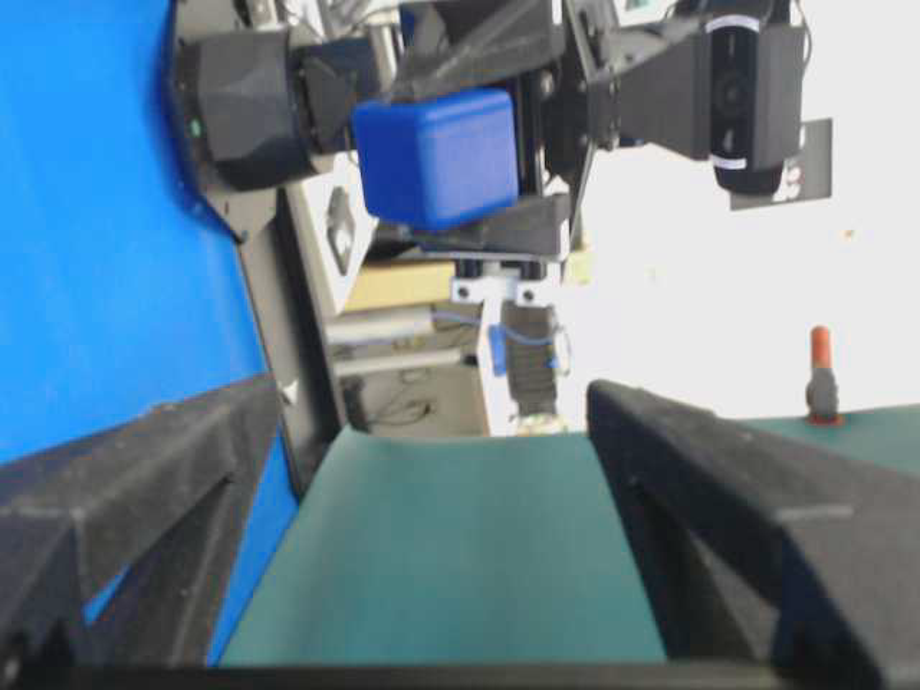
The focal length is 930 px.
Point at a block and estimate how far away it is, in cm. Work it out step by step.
Position in the image: (434, 157)
Endpoints: (359, 171), (515, 152)
Apparent span = √((515 - 359)² + (171 - 152)²) = 157 px
Actual span ≈ 5.3 cm
Depth = focal length · actual span / apparent span = 930 · 5.3 / 157 = 31.4 cm
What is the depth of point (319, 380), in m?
0.97
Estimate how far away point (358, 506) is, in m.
0.88
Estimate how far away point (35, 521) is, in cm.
8.8
